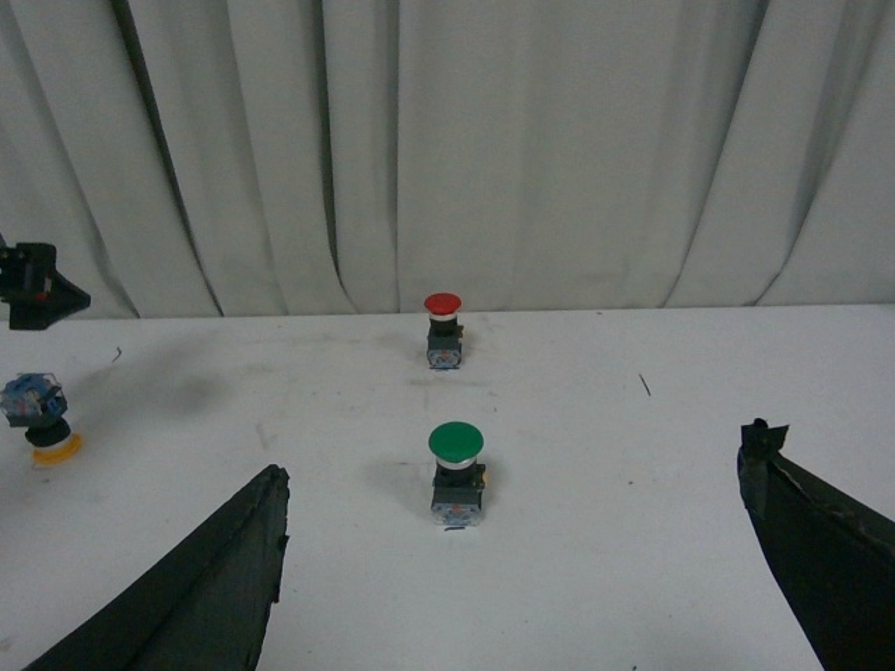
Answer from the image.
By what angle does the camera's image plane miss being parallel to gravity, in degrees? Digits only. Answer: 30
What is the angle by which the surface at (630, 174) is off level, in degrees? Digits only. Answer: 85
